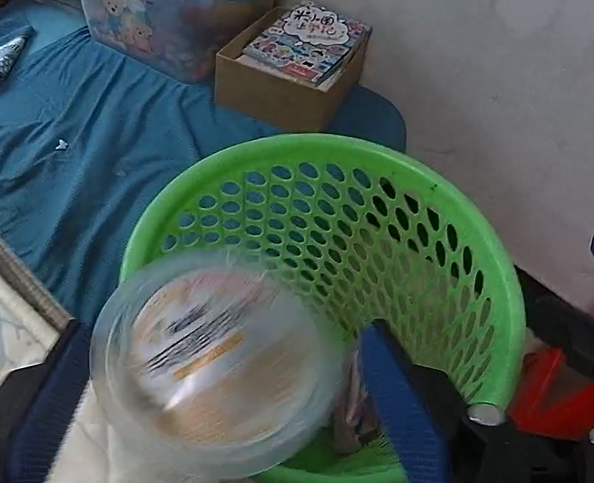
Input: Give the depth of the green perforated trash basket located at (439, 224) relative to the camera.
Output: around 365 millimetres
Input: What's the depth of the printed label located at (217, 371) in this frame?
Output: around 120 millimetres
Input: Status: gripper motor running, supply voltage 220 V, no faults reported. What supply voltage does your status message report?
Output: 220 V
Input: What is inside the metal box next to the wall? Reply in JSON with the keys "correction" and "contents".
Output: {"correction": "The box is cardboard, not metal", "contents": "books with colourful covers"}
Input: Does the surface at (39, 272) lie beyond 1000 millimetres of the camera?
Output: nope
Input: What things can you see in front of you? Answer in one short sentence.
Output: I can see a perforated basket, a round translucent container with a label, a cardboard box of books, a plastic bin and some cloth.
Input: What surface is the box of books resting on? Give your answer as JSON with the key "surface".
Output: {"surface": "a surface covered with blue cloth"}
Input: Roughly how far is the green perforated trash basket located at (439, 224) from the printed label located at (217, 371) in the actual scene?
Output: around 287 millimetres
